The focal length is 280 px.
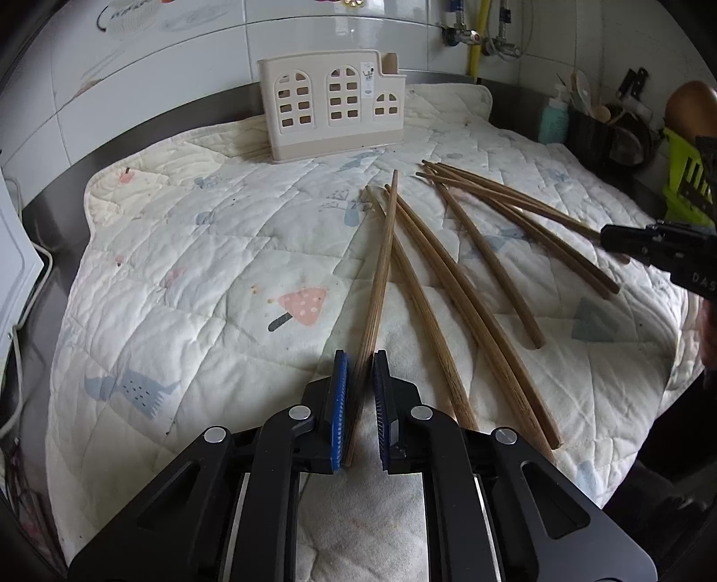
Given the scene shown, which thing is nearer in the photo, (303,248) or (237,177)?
(303,248)

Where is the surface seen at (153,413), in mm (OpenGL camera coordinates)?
(-107, -64, -101)

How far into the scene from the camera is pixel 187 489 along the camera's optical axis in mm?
46

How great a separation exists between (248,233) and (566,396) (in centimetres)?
24.0

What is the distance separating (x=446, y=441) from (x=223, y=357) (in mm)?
114

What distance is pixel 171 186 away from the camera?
298mm

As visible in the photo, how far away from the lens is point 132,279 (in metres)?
0.175

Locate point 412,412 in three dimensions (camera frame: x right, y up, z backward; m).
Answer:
(0.015, -0.037, -0.076)

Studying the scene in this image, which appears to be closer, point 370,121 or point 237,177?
point 237,177

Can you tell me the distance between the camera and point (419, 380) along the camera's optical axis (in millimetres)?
119

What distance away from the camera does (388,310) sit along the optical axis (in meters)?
0.148

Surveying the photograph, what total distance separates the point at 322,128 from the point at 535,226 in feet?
0.887

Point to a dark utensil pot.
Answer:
(592,134)

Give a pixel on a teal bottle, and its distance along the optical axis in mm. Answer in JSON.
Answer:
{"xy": [554, 119], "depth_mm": 401}

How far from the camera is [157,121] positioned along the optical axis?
25.6cm

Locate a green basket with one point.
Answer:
(686, 175)

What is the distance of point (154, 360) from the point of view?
12.3 centimetres

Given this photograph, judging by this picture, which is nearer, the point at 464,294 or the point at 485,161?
the point at 464,294

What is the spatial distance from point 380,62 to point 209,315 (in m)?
0.341

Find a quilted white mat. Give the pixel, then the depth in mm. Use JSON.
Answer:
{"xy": [202, 278], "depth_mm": 170}

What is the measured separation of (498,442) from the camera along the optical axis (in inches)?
2.38
